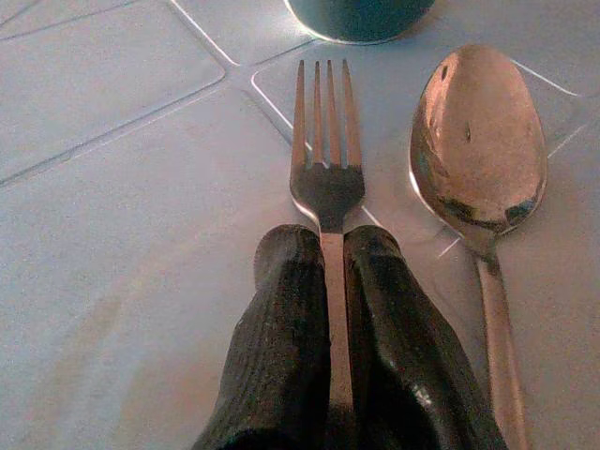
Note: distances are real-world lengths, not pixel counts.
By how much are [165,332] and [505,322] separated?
88 mm

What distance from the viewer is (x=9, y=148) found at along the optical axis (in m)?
0.129

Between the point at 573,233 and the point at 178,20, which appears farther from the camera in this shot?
the point at 178,20

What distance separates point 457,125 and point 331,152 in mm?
40

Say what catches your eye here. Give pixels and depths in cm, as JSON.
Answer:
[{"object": "metal fork", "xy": [326, 179], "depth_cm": 12.2}, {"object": "spoon", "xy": [478, 150], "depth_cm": 11.1}]

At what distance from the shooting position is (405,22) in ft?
0.511

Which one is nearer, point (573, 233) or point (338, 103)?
point (573, 233)

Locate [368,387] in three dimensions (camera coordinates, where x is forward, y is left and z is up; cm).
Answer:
(6.5, -1.2, -2.9)

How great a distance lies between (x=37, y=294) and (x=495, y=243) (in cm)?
13.0

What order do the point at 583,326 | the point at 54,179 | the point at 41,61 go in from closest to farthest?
the point at 583,326
the point at 54,179
the point at 41,61

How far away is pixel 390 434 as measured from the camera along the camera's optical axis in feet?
0.204

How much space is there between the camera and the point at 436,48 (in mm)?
163

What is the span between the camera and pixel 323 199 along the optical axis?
0.118 m

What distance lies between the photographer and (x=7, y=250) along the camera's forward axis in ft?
0.357

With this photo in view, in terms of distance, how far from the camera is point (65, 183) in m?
0.123

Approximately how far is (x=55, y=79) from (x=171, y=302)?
0.115 metres

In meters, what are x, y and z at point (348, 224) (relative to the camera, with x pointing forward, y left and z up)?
(0.114, -0.015, -0.001)

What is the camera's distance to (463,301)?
102 mm
